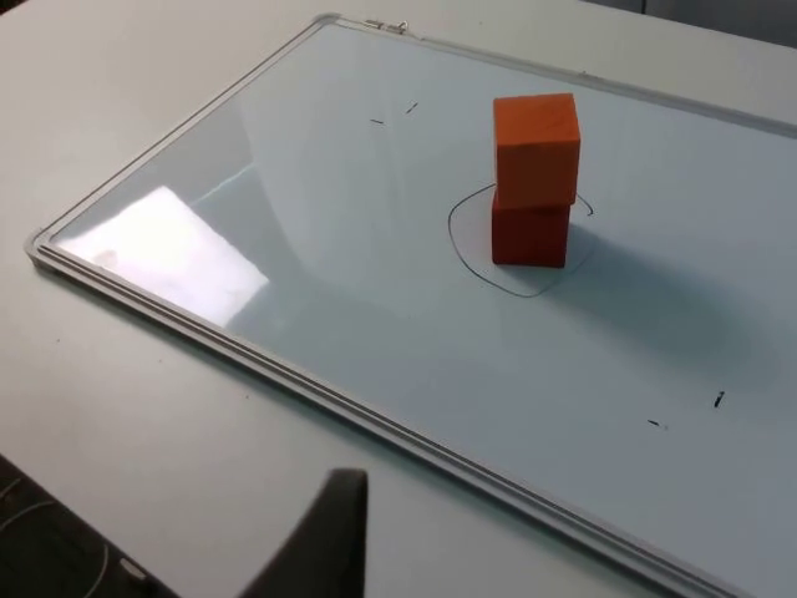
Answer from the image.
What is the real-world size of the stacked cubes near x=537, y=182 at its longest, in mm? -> About 112 millimetres.
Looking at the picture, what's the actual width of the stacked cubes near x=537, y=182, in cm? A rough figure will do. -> About 5 centimetres.
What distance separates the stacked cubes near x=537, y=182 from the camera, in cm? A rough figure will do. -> About 47 centimetres.
